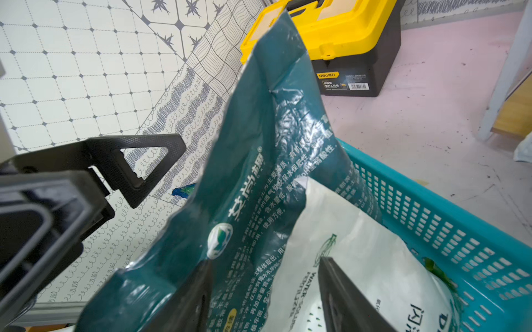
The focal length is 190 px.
**Question:** Robot, how far forward along the tool axis is the teal basket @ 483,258 from your fingertips, in inches? Round it. Digits only.
**Answer:** 3

**Question:** Could you tell me how far to the left or right the teal basket is from the fingers, in inches? Round it. Digits only. Count right as positive.
**Answer:** +9

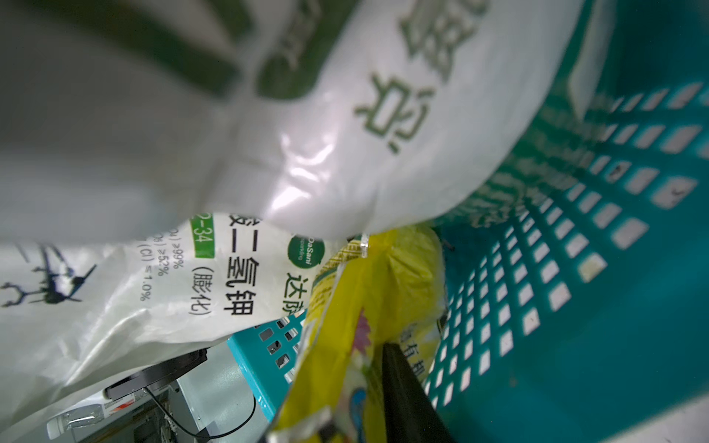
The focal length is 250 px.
**Question:** Could you tell me how far to the left or right the teal basket @ 572,349 is from the fingers, in inches? Round it. Digits only. Positive means right.
**Answer:** +2

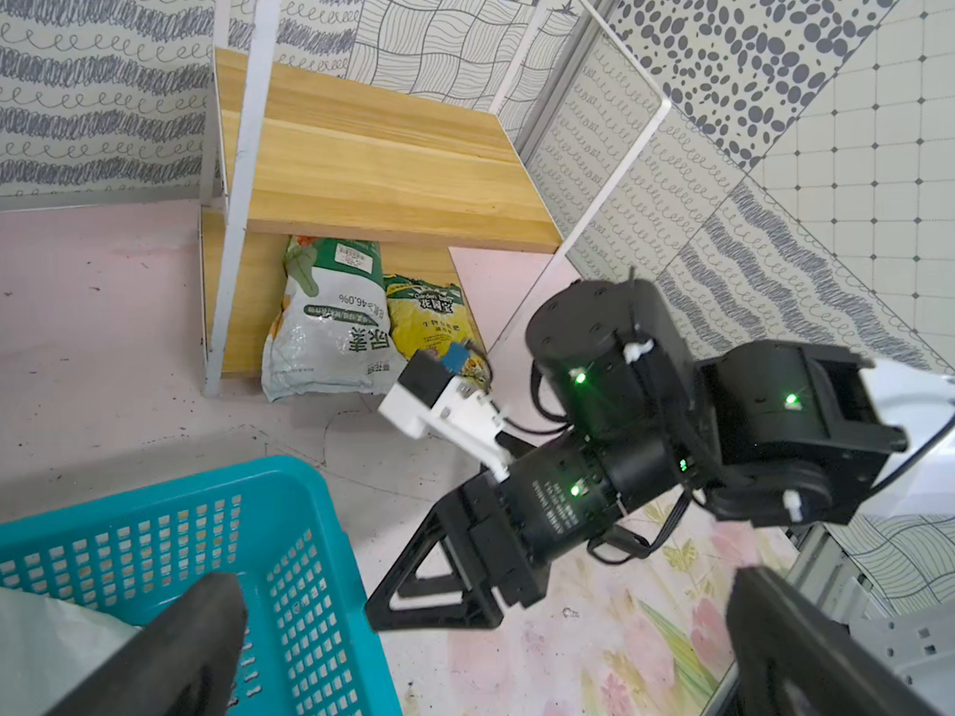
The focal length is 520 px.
**Question:** Could you tell me how far to the left or right the white fertilizer bag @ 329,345 is from the fingers, in inches? Round it. Digits only. Positive means right.
**Answer:** -6

